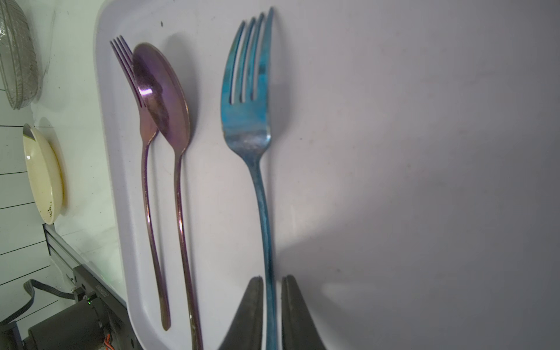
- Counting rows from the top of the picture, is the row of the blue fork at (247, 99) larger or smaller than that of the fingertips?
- The row number is smaller for the blue fork at (247, 99).
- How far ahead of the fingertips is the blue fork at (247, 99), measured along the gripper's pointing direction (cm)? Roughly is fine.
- 2 cm along the approach axis.
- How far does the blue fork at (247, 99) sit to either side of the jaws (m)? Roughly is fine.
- 0.01 m left, more or less.
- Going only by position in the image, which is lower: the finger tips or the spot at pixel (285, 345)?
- In the image, the spot at pixel (285, 345) appears lower than the finger tips.
